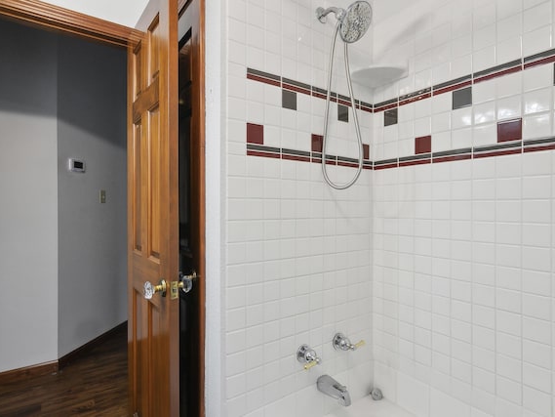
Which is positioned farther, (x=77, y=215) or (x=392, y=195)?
(x=77, y=215)

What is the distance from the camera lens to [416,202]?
1439mm

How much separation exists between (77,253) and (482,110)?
282 cm

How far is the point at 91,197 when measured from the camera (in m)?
2.68

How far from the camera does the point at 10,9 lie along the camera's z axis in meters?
1.26

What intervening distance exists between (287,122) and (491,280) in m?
0.98

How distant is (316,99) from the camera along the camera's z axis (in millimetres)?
1375

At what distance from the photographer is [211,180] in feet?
3.90

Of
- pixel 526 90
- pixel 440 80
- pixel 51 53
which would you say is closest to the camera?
pixel 526 90

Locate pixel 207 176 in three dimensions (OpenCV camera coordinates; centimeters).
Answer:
(-27, -12, 122)

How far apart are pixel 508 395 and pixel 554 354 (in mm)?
231

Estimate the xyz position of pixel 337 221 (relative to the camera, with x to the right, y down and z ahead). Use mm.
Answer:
(274, 57, 1454)

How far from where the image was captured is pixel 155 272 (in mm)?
1213

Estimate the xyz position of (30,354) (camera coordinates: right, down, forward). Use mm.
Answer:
(-1737, 1022, 2236)

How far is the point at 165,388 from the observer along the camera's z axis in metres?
1.12

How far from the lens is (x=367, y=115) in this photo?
5.24 ft

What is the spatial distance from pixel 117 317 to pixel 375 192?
2655 millimetres

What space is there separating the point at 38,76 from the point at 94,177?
817 mm

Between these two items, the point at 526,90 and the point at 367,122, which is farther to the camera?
the point at 367,122

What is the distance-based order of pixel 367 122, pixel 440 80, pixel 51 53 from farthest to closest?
pixel 51 53 → pixel 367 122 → pixel 440 80

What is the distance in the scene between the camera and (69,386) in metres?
2.13

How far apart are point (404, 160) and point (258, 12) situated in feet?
2.88

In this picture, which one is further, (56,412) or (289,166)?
(56,412)
